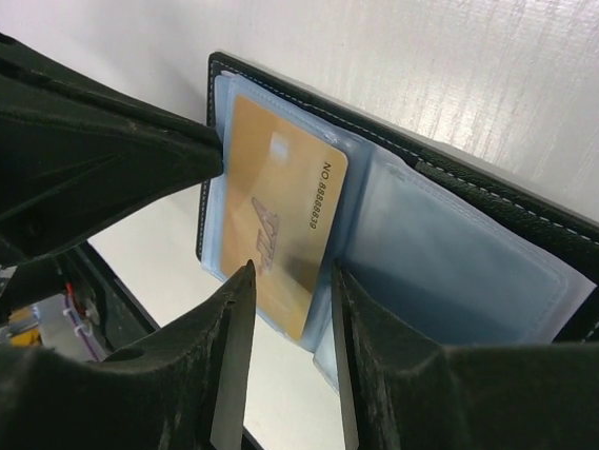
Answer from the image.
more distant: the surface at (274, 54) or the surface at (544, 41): the surface at (274, 54)
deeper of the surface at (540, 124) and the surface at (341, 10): the surface at (341, 10)
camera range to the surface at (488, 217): 101 mm
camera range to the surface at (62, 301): 560 mm
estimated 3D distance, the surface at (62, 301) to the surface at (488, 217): 596 mm
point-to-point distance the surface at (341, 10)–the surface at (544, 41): 57 mm
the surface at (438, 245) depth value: 112 mm
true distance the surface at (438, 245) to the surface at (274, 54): 86 mm
